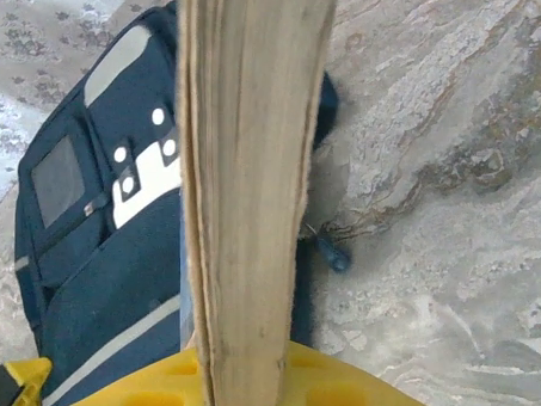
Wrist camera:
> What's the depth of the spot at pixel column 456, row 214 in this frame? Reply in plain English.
Along the camera's viewing axis, the spot at pixel column 456, row 214 is 0.268 metres out.
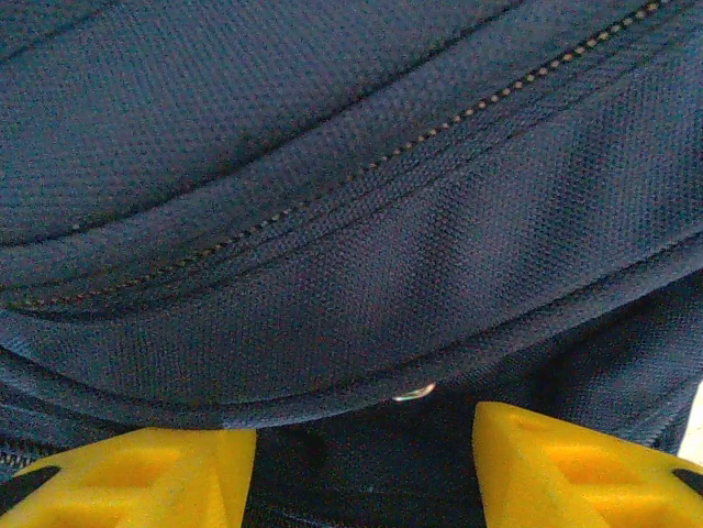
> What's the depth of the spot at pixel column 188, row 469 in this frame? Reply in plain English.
Along the camera's viewing axis, the spot at pixel column 188, row 469 is 0.064 metres out.
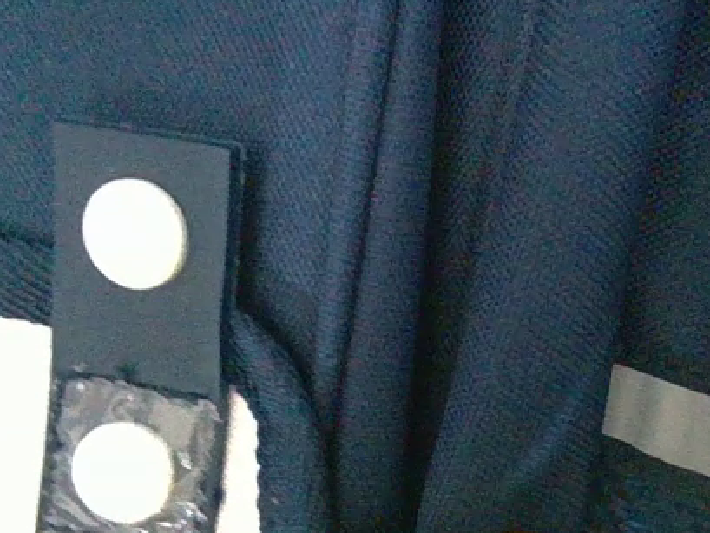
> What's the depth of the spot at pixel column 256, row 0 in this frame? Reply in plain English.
Along the camera's viewing axis, the spot at pixel column 256, row 0 is 0.088 metres out.
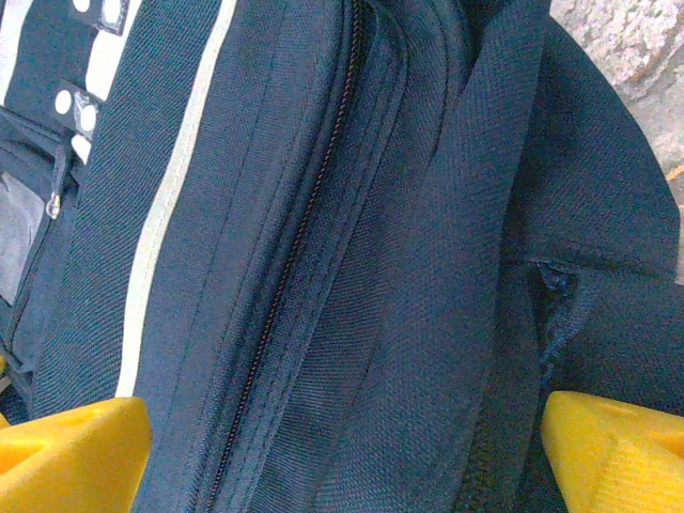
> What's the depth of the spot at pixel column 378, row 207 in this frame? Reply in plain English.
Along the camera's viewing axis, the spot at pixel column 378, row 207 is 0.105 metres out.
